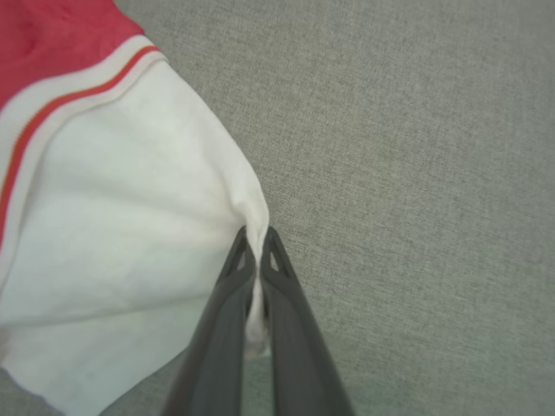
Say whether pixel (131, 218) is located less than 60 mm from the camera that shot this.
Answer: No.
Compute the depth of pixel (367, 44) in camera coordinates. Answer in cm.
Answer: The depth is 15.5 cm.
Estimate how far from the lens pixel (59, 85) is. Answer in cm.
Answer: It's 10.8 cm away.
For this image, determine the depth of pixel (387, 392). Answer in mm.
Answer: 127 mm or so.
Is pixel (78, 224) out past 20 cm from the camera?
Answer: No.
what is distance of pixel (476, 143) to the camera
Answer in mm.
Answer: 159 mm or so.
